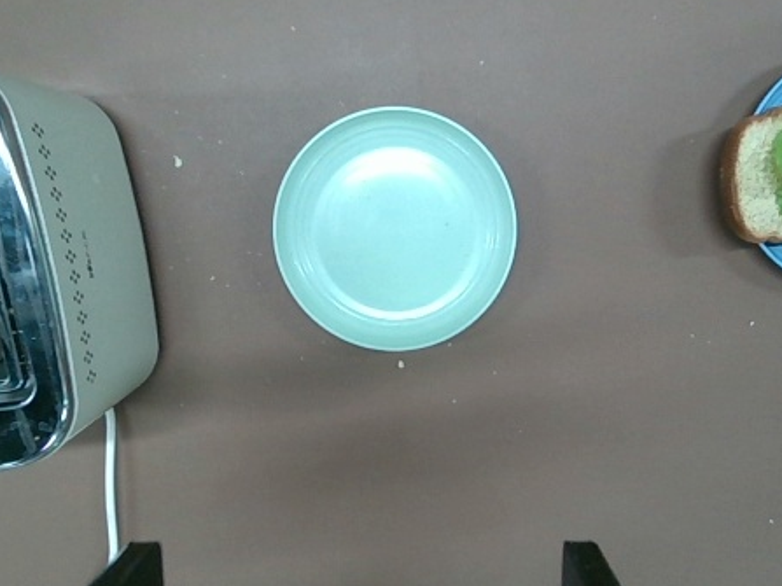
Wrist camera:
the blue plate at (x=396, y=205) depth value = 56.6 cm
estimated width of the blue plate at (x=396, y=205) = 19.8 cm
